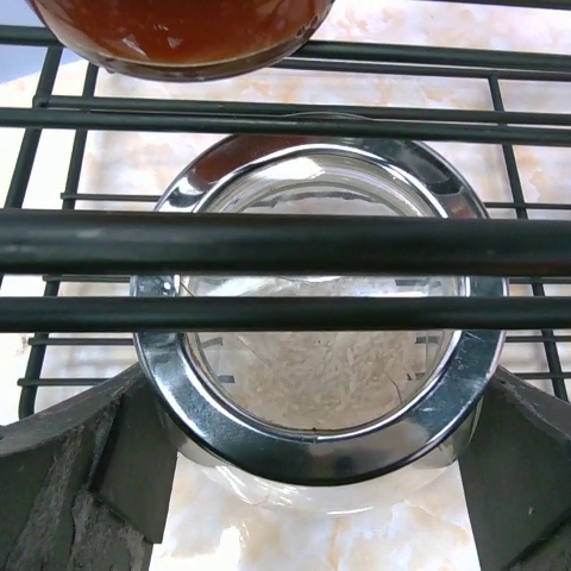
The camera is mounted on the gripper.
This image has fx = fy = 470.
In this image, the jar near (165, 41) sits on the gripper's left.
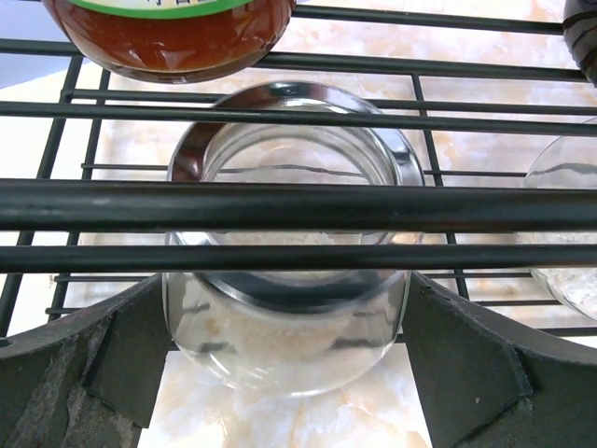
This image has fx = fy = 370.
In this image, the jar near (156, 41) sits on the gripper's left.
